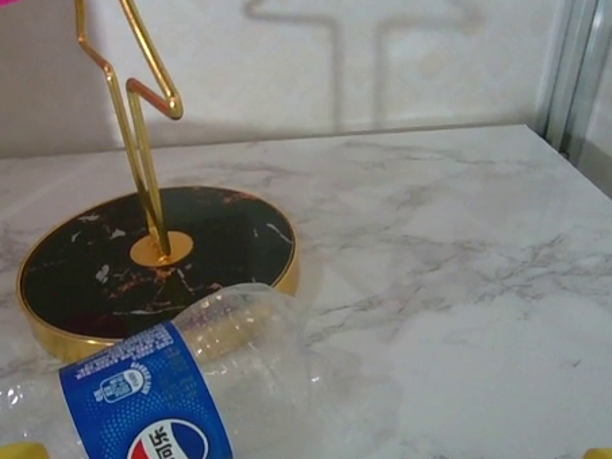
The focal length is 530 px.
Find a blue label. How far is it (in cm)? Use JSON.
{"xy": [170, 413], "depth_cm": 17.2}
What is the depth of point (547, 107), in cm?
48.8
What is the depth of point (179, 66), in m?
0.444
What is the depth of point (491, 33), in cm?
45.3
